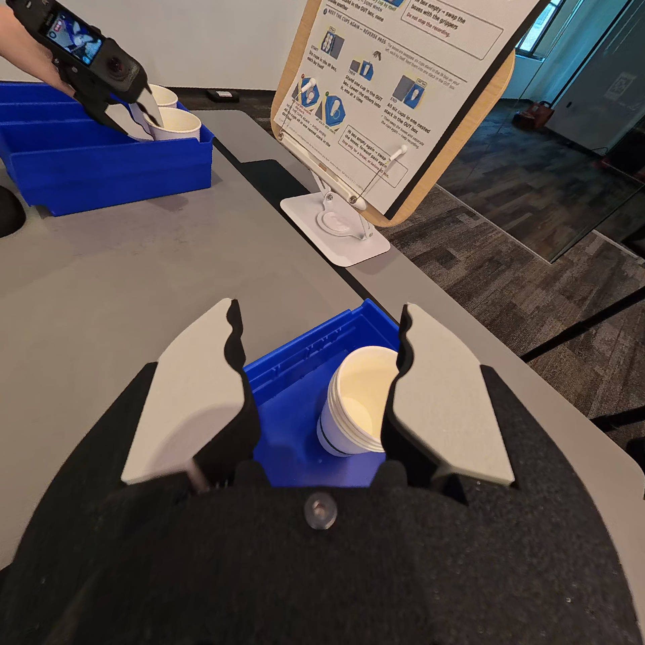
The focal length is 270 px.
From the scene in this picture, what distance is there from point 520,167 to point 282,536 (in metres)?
4.91

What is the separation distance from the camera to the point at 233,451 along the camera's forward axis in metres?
0.07

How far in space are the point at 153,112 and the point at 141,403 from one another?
1.805ft

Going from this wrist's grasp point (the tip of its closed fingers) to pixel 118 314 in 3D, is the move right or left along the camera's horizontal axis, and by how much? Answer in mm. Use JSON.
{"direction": "left", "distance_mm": 274}

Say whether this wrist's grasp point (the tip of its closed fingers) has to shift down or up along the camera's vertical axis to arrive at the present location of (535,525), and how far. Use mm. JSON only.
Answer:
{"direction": "down", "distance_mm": 48}

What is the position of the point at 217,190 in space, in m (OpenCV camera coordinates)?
(-0.220, -0.277, 0.567)

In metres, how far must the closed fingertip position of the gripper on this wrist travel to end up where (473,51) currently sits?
0.37

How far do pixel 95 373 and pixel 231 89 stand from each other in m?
3.57

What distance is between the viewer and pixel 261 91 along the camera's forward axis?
2.99 m

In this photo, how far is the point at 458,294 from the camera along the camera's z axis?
171.8 cm

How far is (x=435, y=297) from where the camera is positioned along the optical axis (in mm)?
536

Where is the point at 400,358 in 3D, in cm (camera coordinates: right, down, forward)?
(2.9, 1.4, 10.2)

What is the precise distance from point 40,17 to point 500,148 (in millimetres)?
5081

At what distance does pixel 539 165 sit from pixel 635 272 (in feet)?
7.29

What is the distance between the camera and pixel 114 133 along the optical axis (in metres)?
0.55

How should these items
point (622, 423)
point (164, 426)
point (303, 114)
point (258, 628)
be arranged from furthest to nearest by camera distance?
1. point (622, 423)
2. point (303, 114)
3. point (164, 426)
4. point (258, 628)

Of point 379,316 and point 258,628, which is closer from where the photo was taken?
point 258,628

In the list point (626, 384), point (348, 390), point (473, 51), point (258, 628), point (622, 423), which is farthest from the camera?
point (626, 384)

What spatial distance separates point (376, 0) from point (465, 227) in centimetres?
224.7

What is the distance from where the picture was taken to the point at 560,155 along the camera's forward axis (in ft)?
14.62

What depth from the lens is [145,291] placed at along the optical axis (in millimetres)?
394

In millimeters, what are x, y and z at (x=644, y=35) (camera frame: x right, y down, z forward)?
(4370, -3891, 3673)

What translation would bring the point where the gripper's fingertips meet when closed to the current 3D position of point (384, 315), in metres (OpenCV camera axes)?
(0.077, 0.001, 0.193)

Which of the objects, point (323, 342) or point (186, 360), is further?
point (323, 342)

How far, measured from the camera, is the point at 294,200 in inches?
23.85

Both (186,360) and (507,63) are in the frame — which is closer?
(186,360)

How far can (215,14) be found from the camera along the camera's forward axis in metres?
2.25
